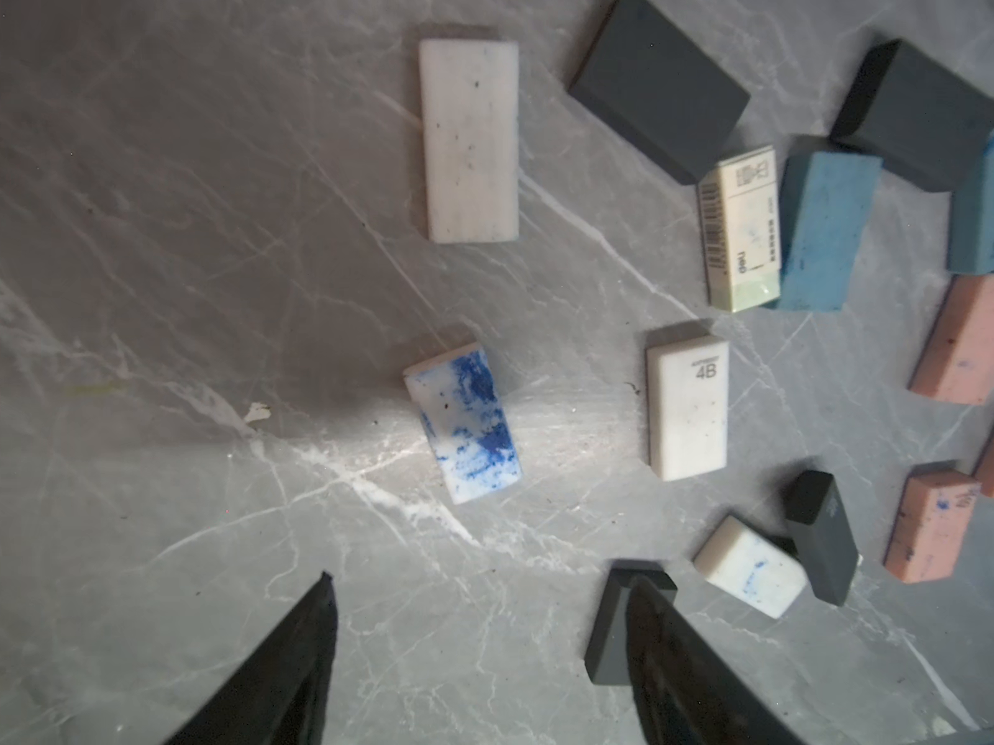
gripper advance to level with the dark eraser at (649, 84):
6.6 centimetres
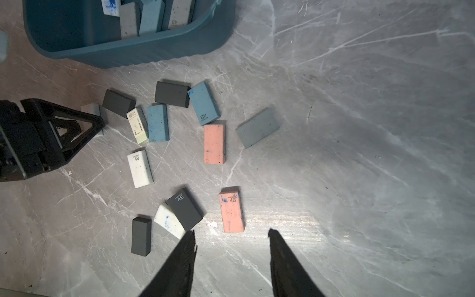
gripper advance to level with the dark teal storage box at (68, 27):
20.2 centimetres
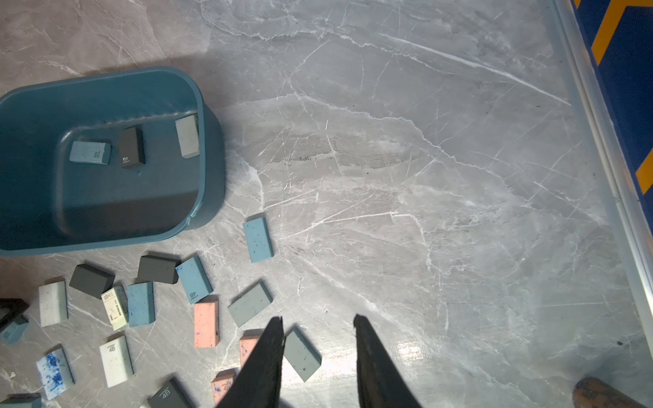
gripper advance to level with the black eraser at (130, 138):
22.1 centimetres
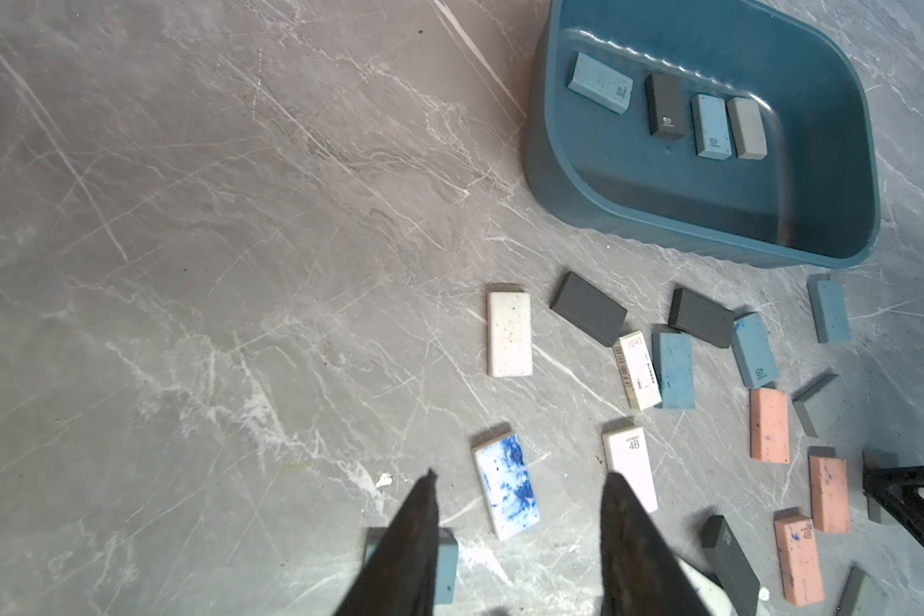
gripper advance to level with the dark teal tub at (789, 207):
26.5 centimetres
